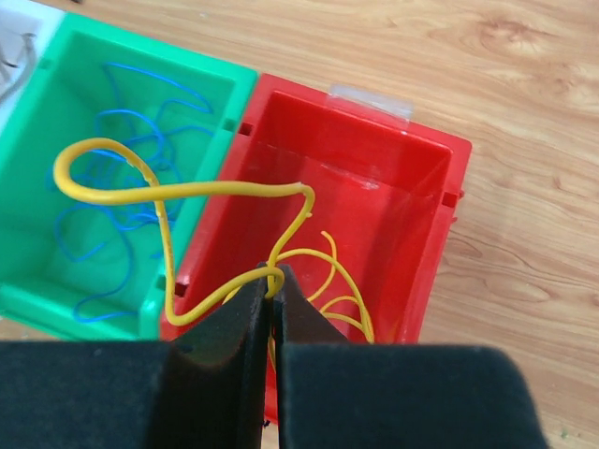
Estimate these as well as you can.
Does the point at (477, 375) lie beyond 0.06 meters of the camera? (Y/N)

N

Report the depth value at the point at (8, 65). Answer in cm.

about 24.8 centimeters

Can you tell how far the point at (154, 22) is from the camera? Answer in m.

about 0.314 meters

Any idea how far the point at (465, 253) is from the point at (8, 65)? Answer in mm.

about 322 millimeters

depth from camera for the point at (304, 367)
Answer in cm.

about 3.2 centimeters

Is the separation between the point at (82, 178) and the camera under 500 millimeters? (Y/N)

Y

